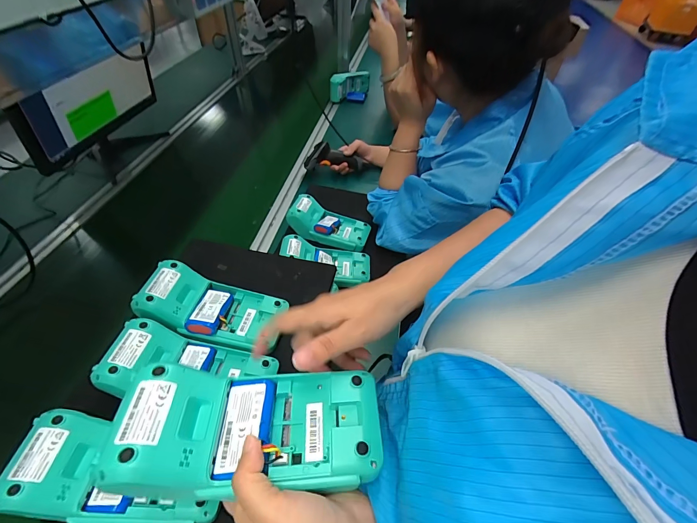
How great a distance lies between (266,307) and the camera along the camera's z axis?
428 millimetres

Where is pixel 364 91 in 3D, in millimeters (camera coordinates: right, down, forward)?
(60, -623, 1206)

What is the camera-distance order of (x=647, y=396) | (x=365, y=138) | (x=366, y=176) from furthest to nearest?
1. (x=365, y=138)
2. (x=366, y=176)
3. (x=647, y=396)

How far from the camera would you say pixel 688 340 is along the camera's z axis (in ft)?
0.427

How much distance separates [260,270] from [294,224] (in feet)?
0.671

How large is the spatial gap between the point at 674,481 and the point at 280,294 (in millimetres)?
443

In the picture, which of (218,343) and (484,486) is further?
(218,343)

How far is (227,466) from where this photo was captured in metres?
0.218

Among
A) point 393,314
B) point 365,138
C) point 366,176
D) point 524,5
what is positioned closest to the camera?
point 393,314

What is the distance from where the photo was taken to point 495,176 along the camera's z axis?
0.479 meters

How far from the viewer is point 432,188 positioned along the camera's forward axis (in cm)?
54.1

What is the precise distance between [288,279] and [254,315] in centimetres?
8.7

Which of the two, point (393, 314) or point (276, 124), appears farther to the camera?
point (276, 124)

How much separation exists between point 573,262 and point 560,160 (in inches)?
5.62

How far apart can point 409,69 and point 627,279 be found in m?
0.513

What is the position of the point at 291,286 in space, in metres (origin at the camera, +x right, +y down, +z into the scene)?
(-0.086, 0.038, 0.501)

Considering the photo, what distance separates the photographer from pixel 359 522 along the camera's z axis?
199 mm

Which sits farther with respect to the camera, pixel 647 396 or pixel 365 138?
pixel 365 138

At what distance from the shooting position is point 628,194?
0.143m

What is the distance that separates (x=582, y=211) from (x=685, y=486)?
0.104 m

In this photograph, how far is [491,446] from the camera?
150mm

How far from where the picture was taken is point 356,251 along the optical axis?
681 millimetres

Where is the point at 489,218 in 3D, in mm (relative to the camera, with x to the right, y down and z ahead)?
(153, -47, 358)
